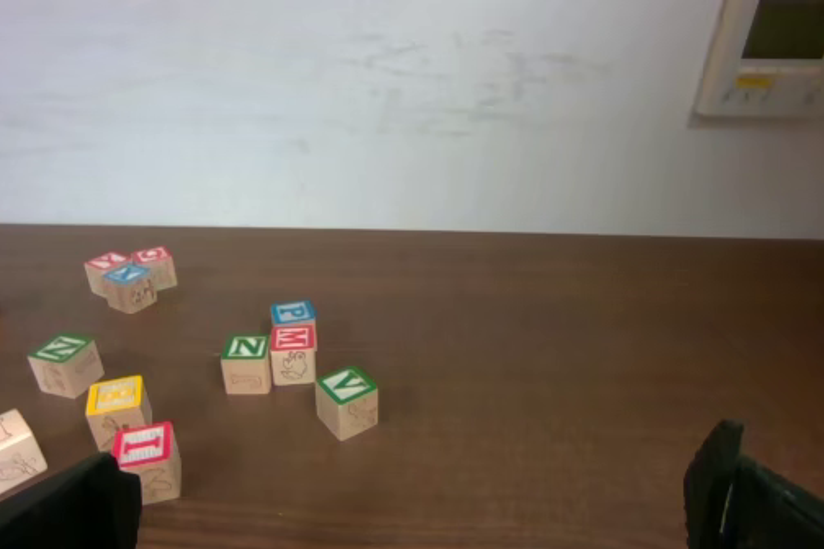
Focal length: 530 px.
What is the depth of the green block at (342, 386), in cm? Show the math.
Actual size ≈ 2.9 cm
Endpoints: (327, 393), (367, 376)
Size in pixels = √((367 - 327)² + (393 - 376)²) = 43 px
Depth = focal length · actual size / size in pixels = 530 · 2.9 / 43 = 35.7 cm
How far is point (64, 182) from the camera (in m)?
0.60
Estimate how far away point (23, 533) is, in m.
0.07
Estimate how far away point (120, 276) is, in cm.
45.7
